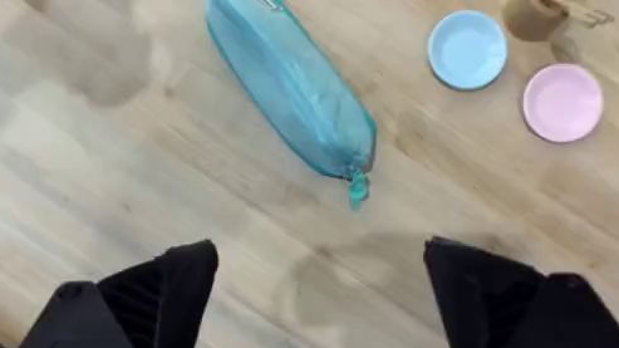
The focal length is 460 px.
Is the bag or is the light-blue dish seen at (467, 48) the farther one from the camera?
A) the bag
B) the light-blue dish
B
Is the pink dish seen at (561, 104) small enough across to fit a 4 centimeters opening?
A) No
B) Yes
A
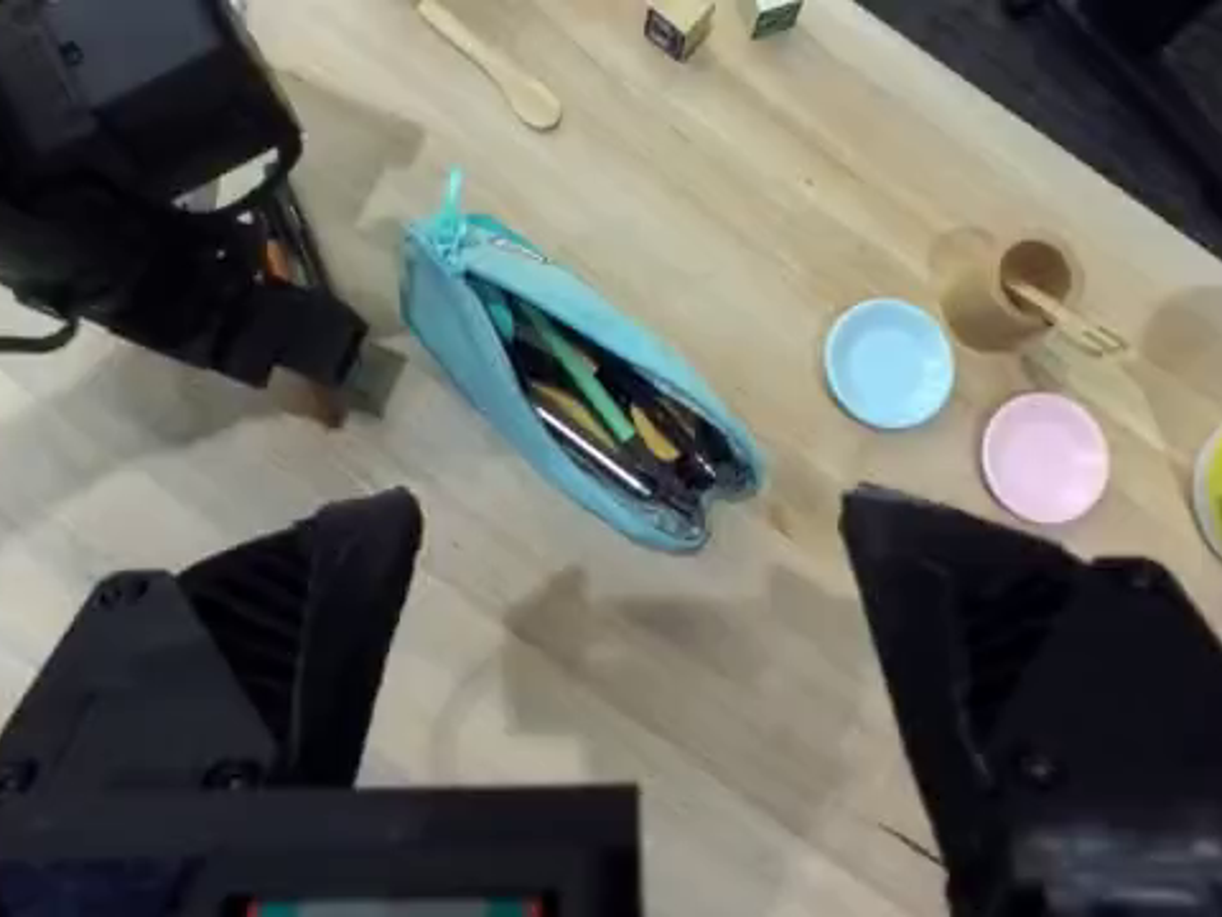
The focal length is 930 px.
Is the bag small enough across to fit a 10 centimeters opening?
A) No
B) Yes
B
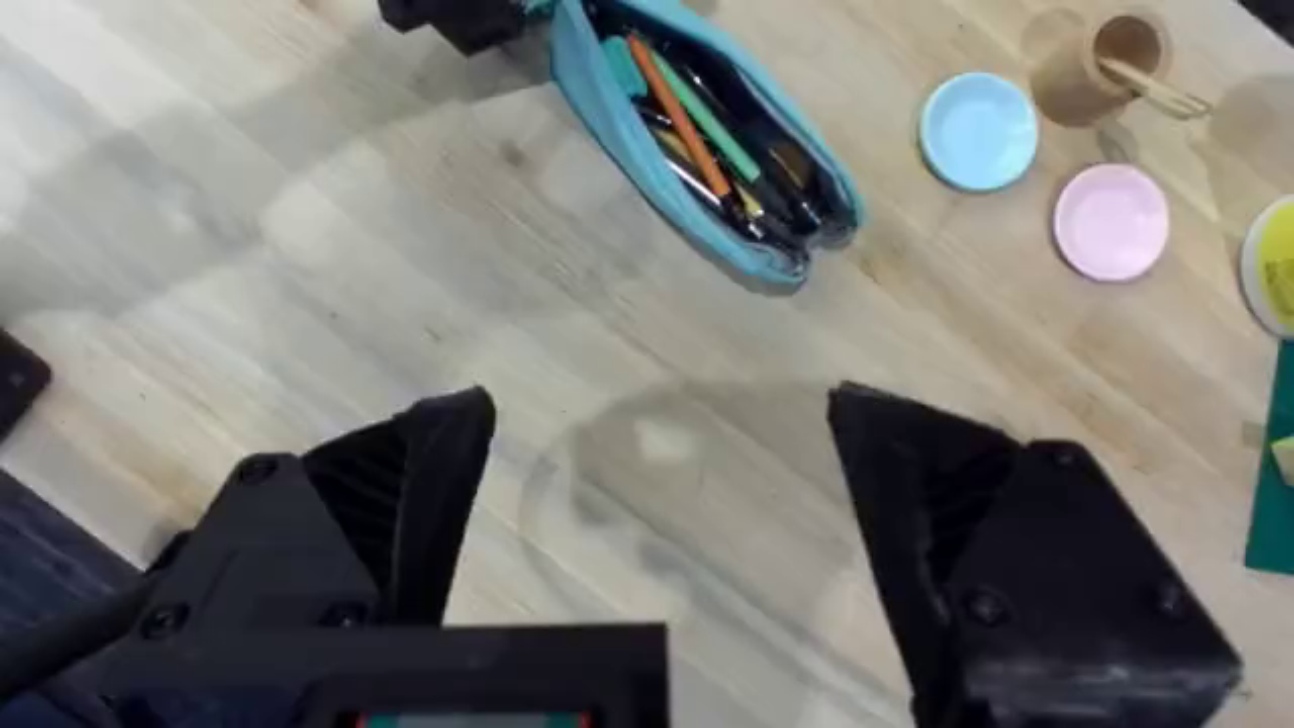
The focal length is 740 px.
Is the round light-blue dish seen at (977, 114) small enough across to fit a 13 centimeters opening?
A) No
B) Yes
B
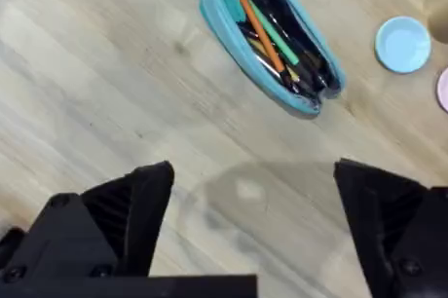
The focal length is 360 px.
Is the light-blue dish seen at (401, 39) small enough across to fit a 10 centimeters opening?
A) Yes
B) No
A
